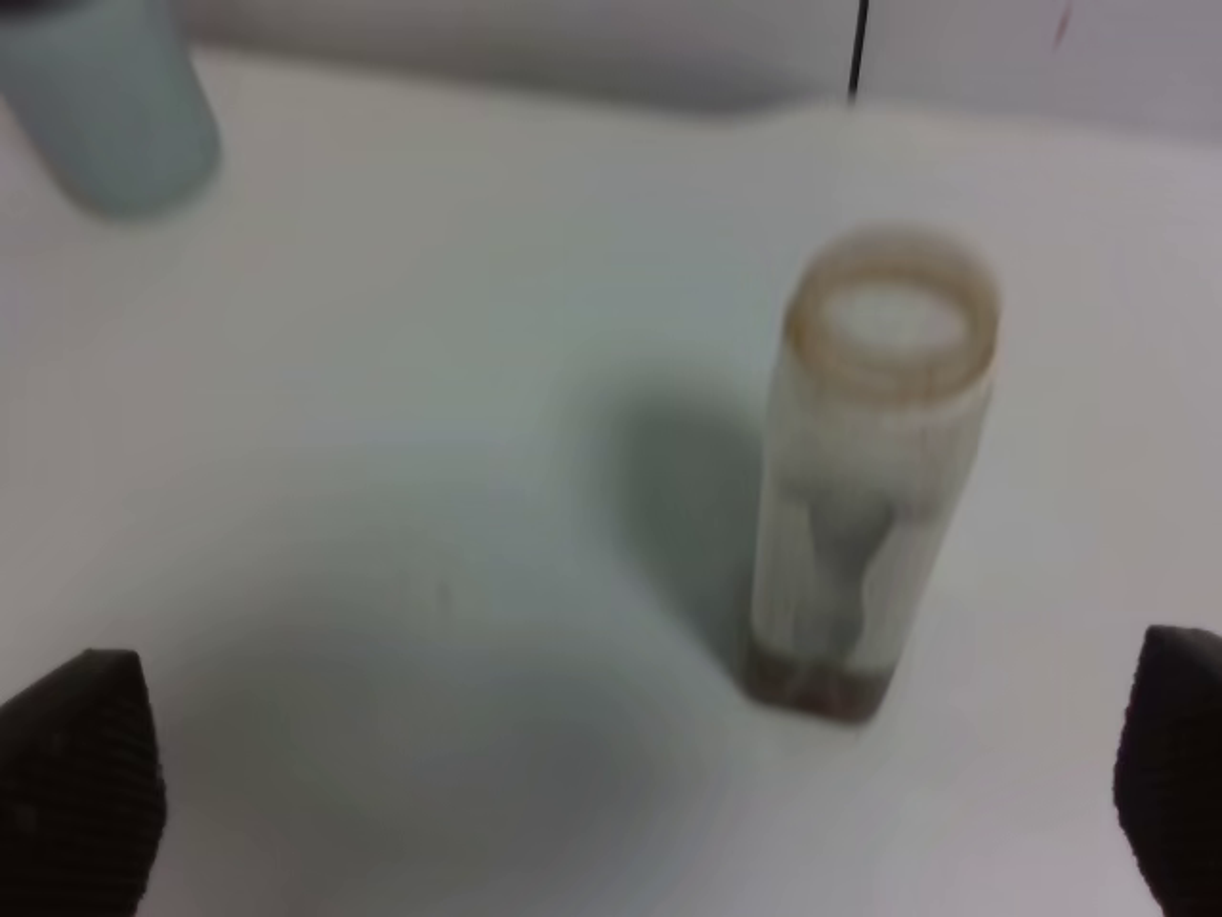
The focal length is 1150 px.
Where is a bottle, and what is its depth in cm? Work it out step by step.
Location: (888, 505)
Opposite edges: (765, 451), (960, 492)
Apparent span = sqrt((960 - 765)^2 + (492 - 451)^2) = 199 px
Physical span: about 3.8 cm
Depth = focal length * physical span / apparent span = 1150 * 3.8 / 199 = 22.0 cm
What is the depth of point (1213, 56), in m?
0.418
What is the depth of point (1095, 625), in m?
0.333
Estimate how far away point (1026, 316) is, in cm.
41.2
